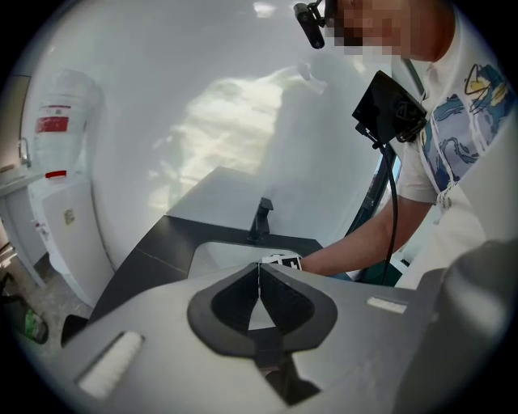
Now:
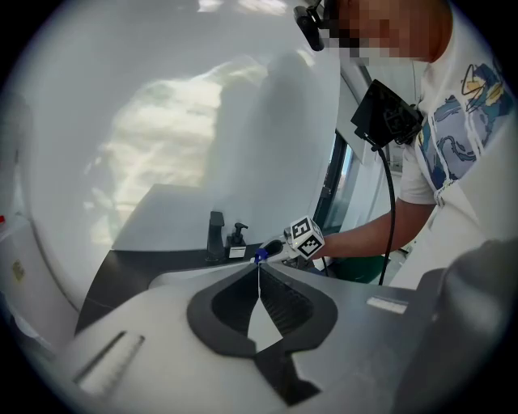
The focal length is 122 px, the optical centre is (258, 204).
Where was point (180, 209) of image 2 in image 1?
[235, 190]
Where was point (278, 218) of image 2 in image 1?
[318, 217]
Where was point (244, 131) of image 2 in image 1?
[300, 131]
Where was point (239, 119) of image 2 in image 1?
[297, 120]
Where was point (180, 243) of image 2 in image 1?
[227, 220]
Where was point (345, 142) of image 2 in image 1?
[394, 153]
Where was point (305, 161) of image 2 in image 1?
[352, 166]
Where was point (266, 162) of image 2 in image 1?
[316, 162]
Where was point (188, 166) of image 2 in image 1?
[249, 156]
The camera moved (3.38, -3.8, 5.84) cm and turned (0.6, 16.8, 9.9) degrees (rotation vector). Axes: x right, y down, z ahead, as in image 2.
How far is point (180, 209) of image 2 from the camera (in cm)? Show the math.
In image 1: (235, 190)
Lens distortion: too large to triangulate
Depth by eye ~ 38.5 cm
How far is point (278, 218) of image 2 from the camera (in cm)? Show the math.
In image 1: (318, 217)
Lens distortion: small
Corrected for the turn = (318, 217) rotated by (-0.6, -16.8, -9.9) degrees = (280, 210)
Parallax in y = 210 - 218 = -8 px, too small to triangulate
Depth by eye ~ 64.0 cm
